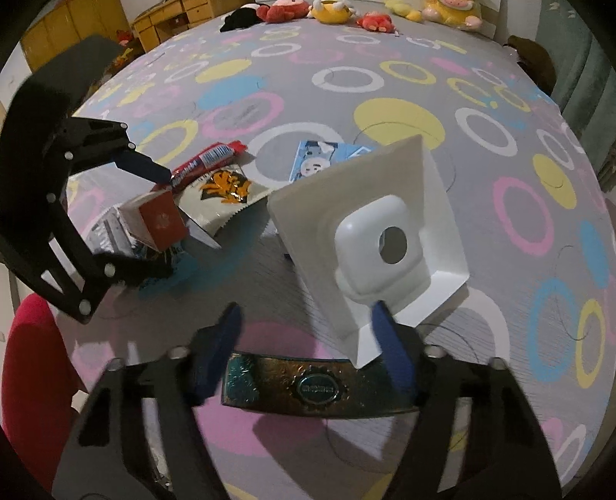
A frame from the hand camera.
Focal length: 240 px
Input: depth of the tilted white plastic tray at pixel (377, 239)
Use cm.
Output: The depth is 12.0 cm.
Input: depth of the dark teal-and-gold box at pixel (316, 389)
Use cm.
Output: The depth is 11.3 cm.
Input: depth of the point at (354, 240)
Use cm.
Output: The depth is 11.8 cm.
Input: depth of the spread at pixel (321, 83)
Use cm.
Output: The depth is 28.2 cm.
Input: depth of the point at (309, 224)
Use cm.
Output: The depth is 11.2 cm.
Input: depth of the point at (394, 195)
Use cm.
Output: The depth is 12.2 cm.
